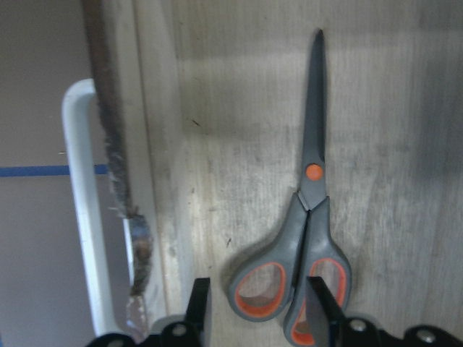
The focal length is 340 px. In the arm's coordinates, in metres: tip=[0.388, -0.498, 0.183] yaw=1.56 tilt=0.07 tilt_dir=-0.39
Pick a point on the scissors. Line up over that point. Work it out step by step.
Scissors: pixel (269, 281)
Spot straight below the gripper: (254, 244)
Gap right in the image ≈ 0.009 m
Gap up in the image ≈ -0.027 m
Image right, in the arm's axes = (cos(yaw), sin(yaw)) = (cos(1.56), sin(1.56)) = (0.011, 1.000)
Image up, in the arm's axes = (-sin(yaw), cos(yaw)) = (-1.000, 0.011)
Move = gap right × image right + gap up × image up = 0.009 × (0.011, 1.000) + (-0.027) × (-1.000, 0.011) = (0.027, 0.009) m
New position = tip + move = (0.388, -0.498) + (0.027, 0.009) = (0.415, -0.489) m
Length of the move = √(0.027² + 0.009²) = 0.028 m
Lined up to begin with (within 0.02 m)? 0.028 ≥ 0.02, so no
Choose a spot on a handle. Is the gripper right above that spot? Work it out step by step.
Handle: pixel (323, 259)
Spot straight below the gripper: (254, 244)
Gap right in the image ≈ 0.044 m
Gap up in the image ≈ -0.009 m
Image right, in the arm's axes = (cos(yaw), sin(yaw)) = (cos(1.56), sin(1.56)) = (0.011, 1.000)
Image up, in the arm's axes = (-sin(yaw), cos(yaw)) = (-1.000, 0.011)
Move = gap right × image right + gap up × image up = 0.044 × (0.011, 1.000) + (-0.009) × (-1.000, 0.011) = (0.009, 0.044) m
New position = tip + move = (0.388, -0.498) + (0.009, 0.044) = (0.397, -0.454) m
Length of the move = √(0.009² + 0.044²) = 0.045 m
Lined up (within 0.02 m)? 0.045 ≥ 0.02, so no
